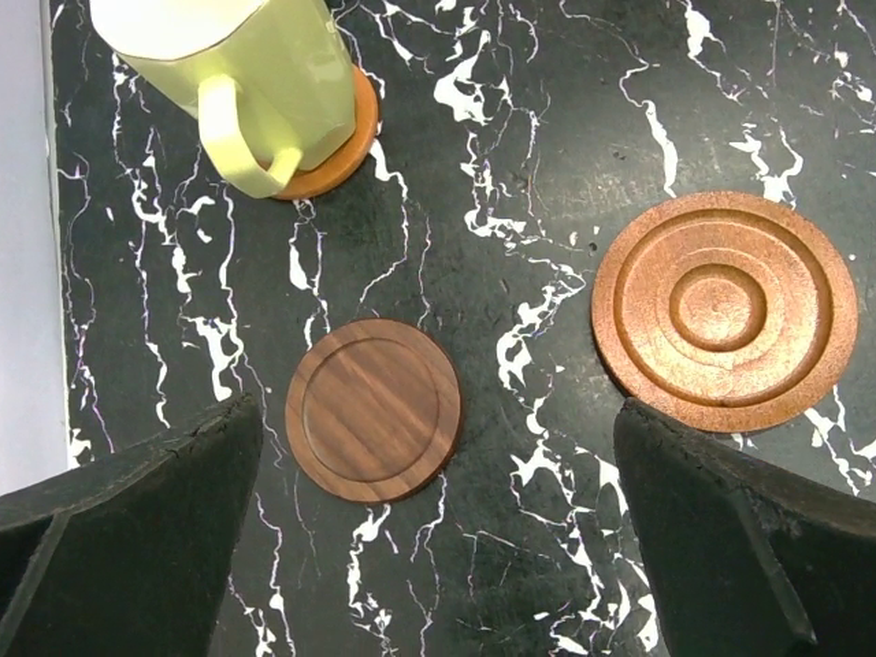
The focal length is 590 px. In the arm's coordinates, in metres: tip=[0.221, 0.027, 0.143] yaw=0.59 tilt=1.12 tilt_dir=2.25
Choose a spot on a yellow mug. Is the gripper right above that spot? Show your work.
Yellow mug: at (244, 58)
Going straight down, the gripper lands at: (494, 438)
Offset right in the image ≈ -0.080 m
Offset up in the image ≈ 0.136 m
Image right, in the arm's axes = (cos(yaw), sin(yaw)) = (cos(0.59), sin(0.59)) = (0.831, 0.556)
Image up, in the arm's axes = (-sin(yaw), cos(yaw)) = (-0.556, 0.831)
Move = offset right · image right + offset up · image up = -0.080 · (0.831, 0.556) + 0.136 · (-0.556, 0.831) = (-0.142, 0.069) m
New position = tip + move = (0.221, 0.027) + (-0.142, 0.069) = (0.079, 0.096) m
Distance to move = √((-0.142)² + 0.069²) = 0.158 m
Lined up (within 0.02 m)? 0.158 ≥ 0.02, so no
